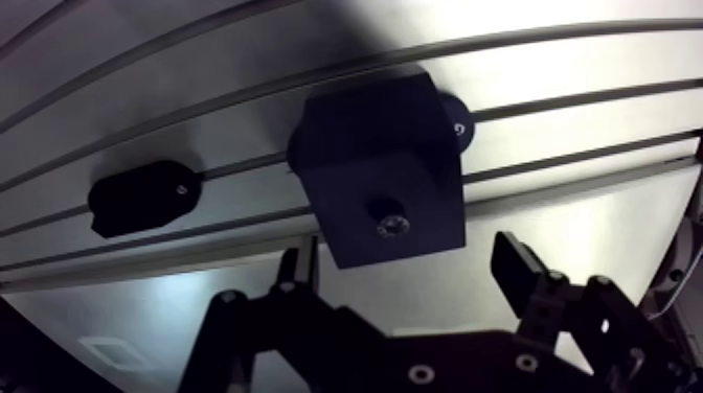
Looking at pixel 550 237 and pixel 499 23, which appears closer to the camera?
pixel 499 23

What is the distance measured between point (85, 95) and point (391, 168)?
0.208 m

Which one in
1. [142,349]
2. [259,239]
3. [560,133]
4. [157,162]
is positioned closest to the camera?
[560,133]

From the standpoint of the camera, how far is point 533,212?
0.281 meters

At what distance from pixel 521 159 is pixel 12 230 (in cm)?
48.7

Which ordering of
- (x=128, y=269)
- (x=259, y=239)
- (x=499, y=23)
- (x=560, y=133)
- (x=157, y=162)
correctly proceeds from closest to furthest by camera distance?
(x=499, y=23) < (x=560, y=133) < (x=157, y=162) < (x=259, y=239) < (x=128, y=269)

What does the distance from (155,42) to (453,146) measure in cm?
18.0

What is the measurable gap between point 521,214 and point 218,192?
22.7 cm

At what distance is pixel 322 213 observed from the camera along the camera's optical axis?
0.199m

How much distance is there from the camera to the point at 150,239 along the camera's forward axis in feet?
1.075

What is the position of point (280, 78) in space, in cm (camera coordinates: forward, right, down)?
(23.0, -3.3, -7.3)

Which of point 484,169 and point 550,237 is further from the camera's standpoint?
point 550,237

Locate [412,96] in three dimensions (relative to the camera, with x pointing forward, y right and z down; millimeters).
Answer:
(204, 40, -55)

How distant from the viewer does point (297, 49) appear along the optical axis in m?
0.211

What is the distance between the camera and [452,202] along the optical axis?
0.634ft

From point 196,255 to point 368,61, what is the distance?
220 mm

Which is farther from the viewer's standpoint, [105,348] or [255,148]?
[105,348]

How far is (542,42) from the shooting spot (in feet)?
0.662

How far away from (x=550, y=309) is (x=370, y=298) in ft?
0.873

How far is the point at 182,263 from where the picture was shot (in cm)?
33.0

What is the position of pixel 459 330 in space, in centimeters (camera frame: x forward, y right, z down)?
(40.0, 13.2, 13.9)

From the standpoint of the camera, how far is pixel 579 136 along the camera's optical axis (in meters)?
0.245

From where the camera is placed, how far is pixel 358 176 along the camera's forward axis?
0.602ft
